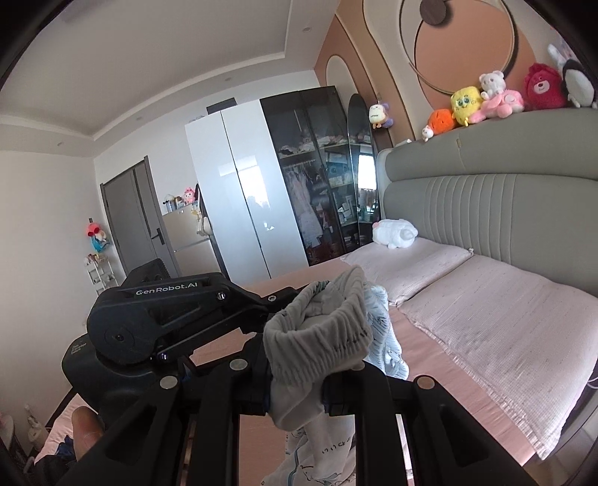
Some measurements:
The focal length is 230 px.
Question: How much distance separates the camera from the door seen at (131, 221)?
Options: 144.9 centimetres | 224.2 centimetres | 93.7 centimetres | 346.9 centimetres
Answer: 224.2 centimetres

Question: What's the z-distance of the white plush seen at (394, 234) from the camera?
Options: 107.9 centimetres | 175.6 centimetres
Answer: 107.9 centimetres

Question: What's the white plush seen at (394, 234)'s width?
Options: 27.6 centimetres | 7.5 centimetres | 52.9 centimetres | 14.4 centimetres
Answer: 14.4 centimetres

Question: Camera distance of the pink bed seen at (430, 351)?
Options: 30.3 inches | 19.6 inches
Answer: 19.6 inches

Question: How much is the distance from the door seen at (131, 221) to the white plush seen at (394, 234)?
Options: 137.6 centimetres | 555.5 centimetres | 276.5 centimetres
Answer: 276.5 centimetres

